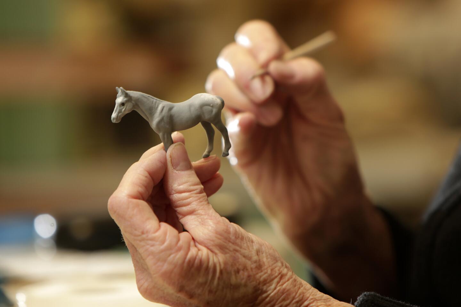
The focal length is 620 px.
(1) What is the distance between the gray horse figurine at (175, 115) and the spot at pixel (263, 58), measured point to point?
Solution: roughly 14.3 centimetres
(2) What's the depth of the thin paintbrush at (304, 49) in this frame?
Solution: It's 50.0 centimetres away.
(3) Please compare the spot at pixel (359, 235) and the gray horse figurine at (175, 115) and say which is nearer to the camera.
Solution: The gray horse figurine at (175, 115) is the nearer one.
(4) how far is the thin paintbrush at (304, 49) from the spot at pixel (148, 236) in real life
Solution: The distance is about 23.7 centimetres.
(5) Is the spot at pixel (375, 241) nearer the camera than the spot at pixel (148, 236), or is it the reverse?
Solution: The spot at pixel (148, 236) sits closer.
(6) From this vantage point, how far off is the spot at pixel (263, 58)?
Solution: Roughly 48.3 centimetres from the viewpoint.
